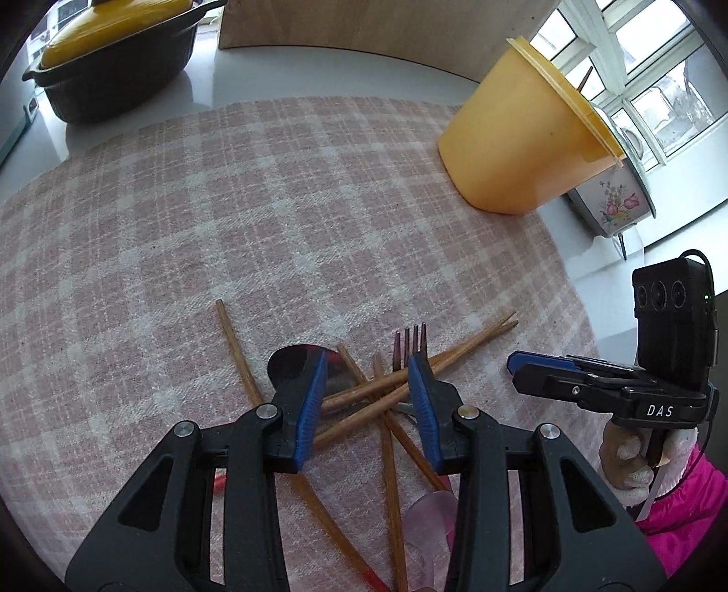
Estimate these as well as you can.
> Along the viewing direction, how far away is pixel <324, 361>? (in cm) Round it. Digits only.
11
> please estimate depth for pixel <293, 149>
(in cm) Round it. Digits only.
18
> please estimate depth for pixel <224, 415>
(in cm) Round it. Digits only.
11
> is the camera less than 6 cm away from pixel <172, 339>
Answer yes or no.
No
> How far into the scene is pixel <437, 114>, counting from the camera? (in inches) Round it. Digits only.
11
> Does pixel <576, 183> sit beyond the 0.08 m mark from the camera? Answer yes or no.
Yes
